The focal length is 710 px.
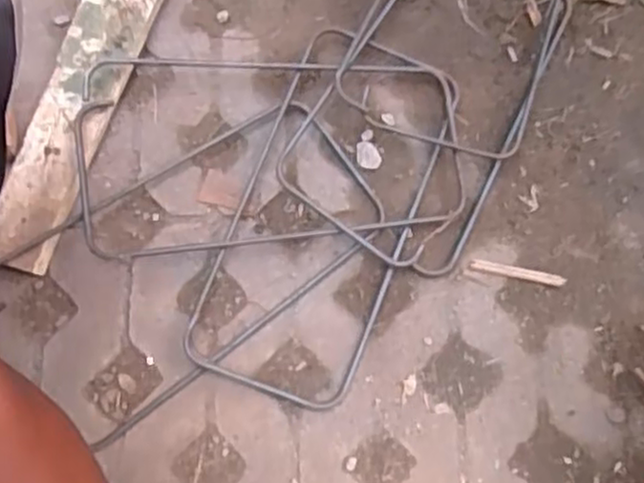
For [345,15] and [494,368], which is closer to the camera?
[494,368]

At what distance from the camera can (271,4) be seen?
74.1 cm

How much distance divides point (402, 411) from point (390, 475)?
5.6 centimetres

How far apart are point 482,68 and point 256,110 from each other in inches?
9.23

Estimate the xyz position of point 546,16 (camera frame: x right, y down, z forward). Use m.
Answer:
(0.232, -0.232, 0.731)

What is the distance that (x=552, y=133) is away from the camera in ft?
2.299

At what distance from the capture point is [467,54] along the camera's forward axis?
73.0 centimetres

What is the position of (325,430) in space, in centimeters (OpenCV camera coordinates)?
(0.3, 16.8, 63.5)

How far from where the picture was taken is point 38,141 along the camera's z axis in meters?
0.683

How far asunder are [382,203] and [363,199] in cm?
1.9

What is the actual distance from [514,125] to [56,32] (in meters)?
0.472

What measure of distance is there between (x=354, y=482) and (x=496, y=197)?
0.295 meters

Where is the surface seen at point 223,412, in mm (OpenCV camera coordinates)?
(-87, 152, 636)

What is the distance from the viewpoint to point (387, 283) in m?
0.669

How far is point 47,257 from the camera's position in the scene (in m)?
0.669

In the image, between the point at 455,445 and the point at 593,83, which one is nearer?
the point at 455,445

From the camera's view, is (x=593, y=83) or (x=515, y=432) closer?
(x=515, y=432)

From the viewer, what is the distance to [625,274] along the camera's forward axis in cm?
66.6

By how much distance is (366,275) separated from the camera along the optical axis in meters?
0.671

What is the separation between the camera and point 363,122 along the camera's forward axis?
0.699 m

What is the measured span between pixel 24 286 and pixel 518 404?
465 millimetres
